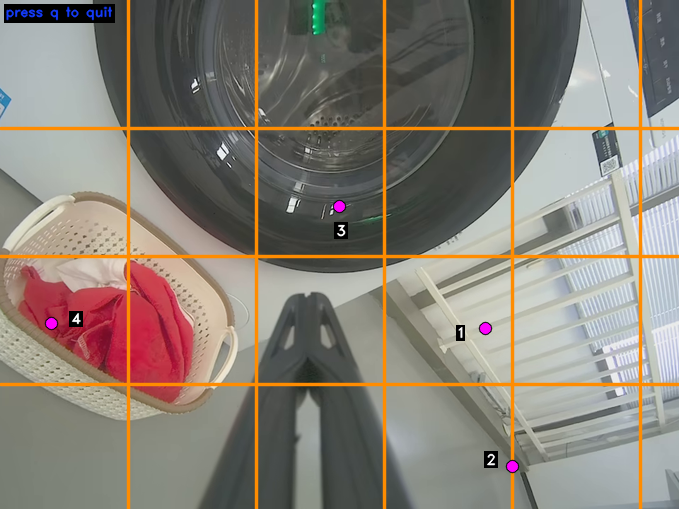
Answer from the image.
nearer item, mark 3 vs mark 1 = Mark 3.
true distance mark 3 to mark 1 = 188 cm.
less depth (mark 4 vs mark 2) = Mark 4.
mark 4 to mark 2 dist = 317 cm.
